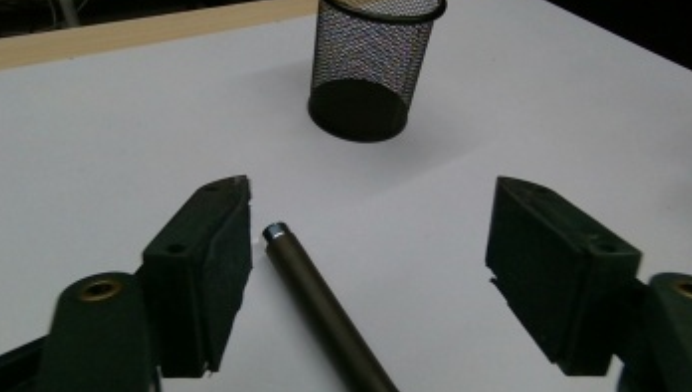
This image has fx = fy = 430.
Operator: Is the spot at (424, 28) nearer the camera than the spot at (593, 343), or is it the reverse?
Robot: spot at (593, 343)
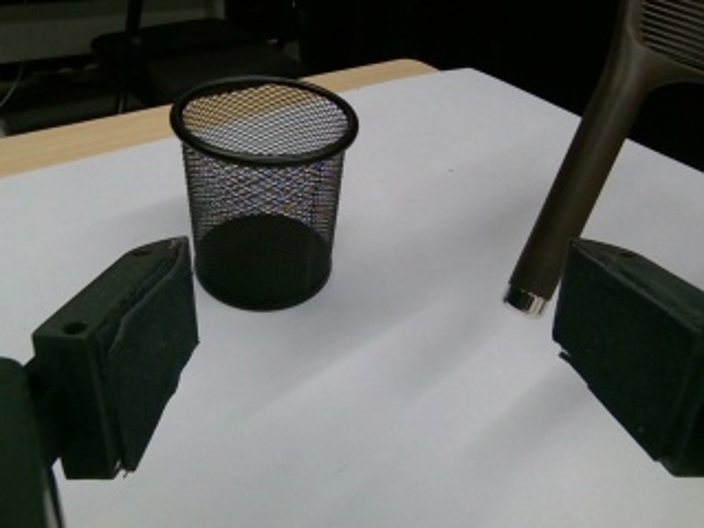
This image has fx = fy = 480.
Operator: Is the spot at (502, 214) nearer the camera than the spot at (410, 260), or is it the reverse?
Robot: spot at (410, 260)
